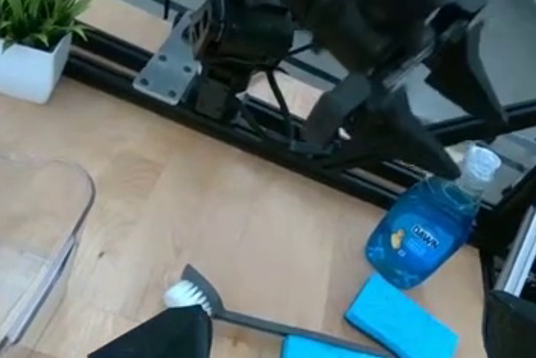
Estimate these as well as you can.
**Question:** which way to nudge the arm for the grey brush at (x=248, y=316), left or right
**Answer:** left

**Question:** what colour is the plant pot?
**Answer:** The plant pot is white.

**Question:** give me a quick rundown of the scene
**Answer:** A light wooden work surface holds a scrubbing brush, a bottle of Dawn dish soap, sponges and a clear plastic container. A black robot arm reaches in from the top near a black metal frame, and there's a potted plant in the top left corner.

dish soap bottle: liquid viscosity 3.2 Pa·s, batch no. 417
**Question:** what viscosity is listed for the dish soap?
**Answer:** 3.2 Pa·s

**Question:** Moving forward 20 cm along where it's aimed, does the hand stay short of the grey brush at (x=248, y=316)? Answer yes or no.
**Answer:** yes

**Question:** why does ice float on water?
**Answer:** Ice is less dense than liquid water because its molecules spread out into an open crystal structure when it freezes.

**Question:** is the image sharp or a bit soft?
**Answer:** A bit soft and low-res

